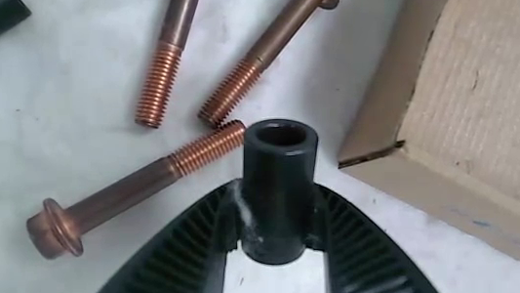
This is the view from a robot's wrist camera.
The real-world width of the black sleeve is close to two centimetres.
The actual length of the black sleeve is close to four centimetres.
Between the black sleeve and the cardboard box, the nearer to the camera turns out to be the black sleeve.
